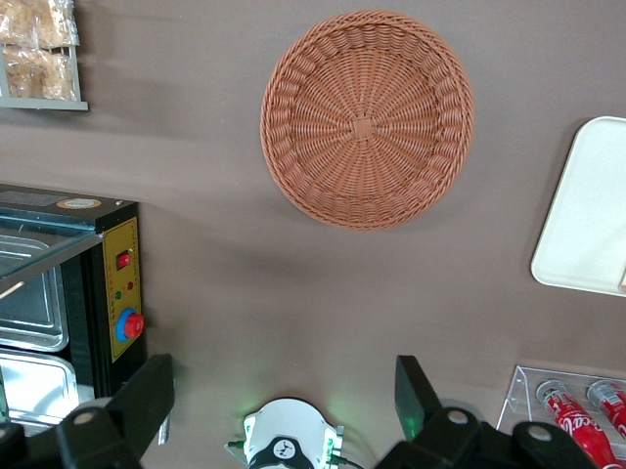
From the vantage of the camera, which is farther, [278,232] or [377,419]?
[377,419]

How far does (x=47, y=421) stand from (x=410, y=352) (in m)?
0.650

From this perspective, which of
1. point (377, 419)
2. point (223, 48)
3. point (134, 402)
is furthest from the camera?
point (377, 419)

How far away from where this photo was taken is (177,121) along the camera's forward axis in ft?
1.963

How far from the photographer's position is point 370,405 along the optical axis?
2.406 ft

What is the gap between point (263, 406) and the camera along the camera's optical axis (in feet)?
2.448

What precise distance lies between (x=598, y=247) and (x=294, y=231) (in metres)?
0.485

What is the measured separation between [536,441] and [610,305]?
693 mm

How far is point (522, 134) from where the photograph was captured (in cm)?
55.8

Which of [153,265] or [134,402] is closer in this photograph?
[134,402]

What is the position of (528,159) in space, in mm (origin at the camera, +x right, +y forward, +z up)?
(321, 568, 121)

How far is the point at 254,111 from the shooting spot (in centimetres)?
58.3

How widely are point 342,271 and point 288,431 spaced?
30.3 cm

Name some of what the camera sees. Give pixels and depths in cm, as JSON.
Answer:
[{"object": "basket", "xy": [366, 118], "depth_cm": 56.1}, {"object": "tray", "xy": [588, 226], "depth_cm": 58.9}]

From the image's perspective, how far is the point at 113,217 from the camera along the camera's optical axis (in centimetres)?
57.4

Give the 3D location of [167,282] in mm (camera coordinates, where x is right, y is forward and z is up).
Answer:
(-269, 688, -79)

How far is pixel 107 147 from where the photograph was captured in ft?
2.037

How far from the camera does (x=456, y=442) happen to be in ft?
0.308
